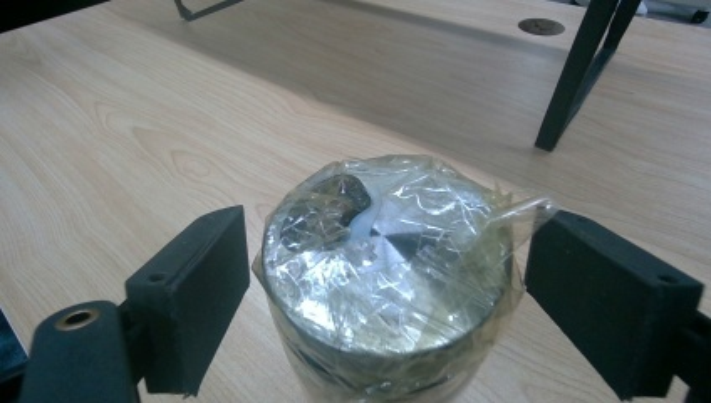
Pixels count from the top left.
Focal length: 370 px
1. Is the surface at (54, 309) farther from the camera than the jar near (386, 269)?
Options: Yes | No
Yes
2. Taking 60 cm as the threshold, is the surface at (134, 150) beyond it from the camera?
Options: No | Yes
No
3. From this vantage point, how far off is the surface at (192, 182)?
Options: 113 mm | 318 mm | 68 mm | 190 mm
318 mm
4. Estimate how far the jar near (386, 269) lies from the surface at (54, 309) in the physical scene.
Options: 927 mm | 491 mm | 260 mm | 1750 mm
260 mm
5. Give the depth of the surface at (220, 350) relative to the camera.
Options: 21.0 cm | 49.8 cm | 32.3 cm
21.0 cm
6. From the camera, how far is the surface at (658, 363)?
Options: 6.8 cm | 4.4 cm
6.8 cm
